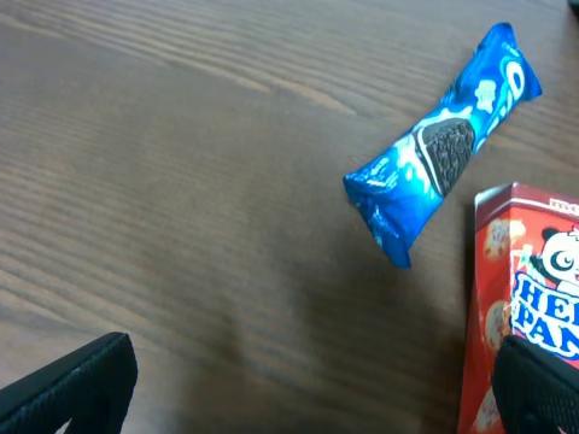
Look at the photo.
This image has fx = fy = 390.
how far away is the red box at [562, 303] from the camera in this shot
149 millimetres, roughly.

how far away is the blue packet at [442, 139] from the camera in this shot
196 millimetres, roughly.

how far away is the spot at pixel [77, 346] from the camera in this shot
177 millimetres, roughly.

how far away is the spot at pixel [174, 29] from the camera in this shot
305 millimetres, roughly.

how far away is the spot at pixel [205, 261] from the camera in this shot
202 millimetres, roughly.

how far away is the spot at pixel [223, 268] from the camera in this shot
201 millimetres, roughly.

